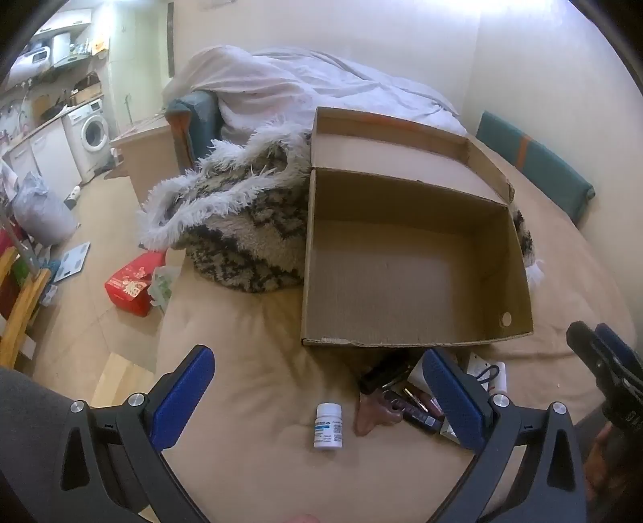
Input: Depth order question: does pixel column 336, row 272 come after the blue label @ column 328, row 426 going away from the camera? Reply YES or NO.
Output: YES
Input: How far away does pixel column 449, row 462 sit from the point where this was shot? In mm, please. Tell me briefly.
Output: The range from the camera to pixel column 449, row 462 is 189 mm.
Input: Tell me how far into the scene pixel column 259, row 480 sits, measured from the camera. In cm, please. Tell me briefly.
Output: Relative to the camera, pixel column 259, row 480 sits at a depth of 17.5 cm.
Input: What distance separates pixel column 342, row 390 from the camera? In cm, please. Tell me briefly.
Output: Pixel column 342, row 390 is at a depth of 24.8 cm.
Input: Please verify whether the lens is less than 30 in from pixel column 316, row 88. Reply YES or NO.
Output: NO
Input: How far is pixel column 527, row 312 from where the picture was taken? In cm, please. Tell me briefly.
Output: The camera sees pixel column 527, row 312 at a depth of 22.8 cm.
